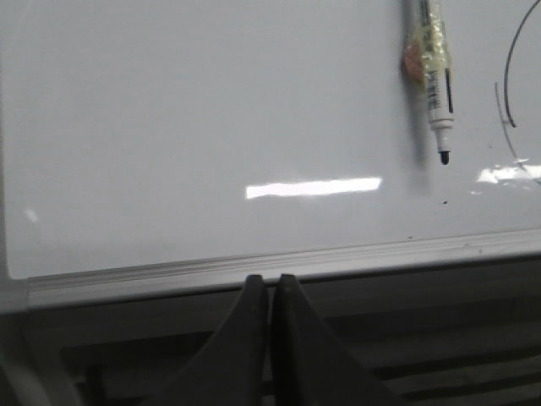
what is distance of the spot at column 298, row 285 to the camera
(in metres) 0.104 metres
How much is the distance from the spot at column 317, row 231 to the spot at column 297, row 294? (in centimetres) 17.4 centimetres
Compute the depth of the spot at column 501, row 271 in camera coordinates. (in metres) 0.288 metres
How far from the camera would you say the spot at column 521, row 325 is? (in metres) 0.355 metres
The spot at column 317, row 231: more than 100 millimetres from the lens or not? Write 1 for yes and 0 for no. 1
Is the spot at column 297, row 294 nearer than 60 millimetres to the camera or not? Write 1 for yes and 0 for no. 0
